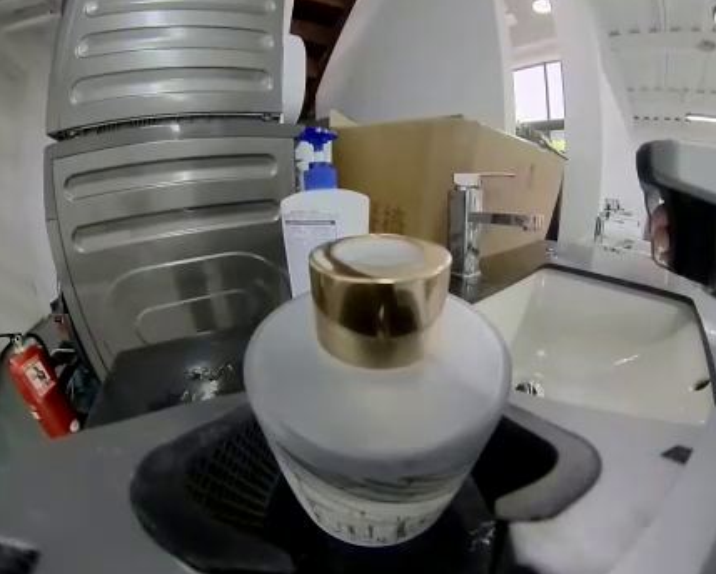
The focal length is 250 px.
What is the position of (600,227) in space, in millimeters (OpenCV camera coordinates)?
(1161, -258, 889)

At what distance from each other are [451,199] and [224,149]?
0.429 meters

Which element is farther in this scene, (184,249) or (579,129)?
(579,129)

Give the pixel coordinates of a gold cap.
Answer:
(378, 299)

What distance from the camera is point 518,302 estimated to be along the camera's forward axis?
426mm

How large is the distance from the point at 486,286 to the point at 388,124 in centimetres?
40.8

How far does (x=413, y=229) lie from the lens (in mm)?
517

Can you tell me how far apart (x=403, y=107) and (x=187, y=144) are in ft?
3.848

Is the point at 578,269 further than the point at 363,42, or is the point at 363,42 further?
the point at 363,42

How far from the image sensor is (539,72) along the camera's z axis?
3740 mm

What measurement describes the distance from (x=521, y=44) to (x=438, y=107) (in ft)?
18.527

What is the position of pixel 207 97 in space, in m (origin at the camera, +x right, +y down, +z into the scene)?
(-0.289, -0.347, 0.358)

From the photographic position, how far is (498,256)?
0.530 m

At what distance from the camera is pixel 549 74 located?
356.8 centimetres

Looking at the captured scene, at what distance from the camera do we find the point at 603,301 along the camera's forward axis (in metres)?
0.351

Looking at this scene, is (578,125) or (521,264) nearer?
(521,264)

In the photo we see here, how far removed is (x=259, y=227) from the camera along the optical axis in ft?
1.637

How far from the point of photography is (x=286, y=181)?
49.5cm
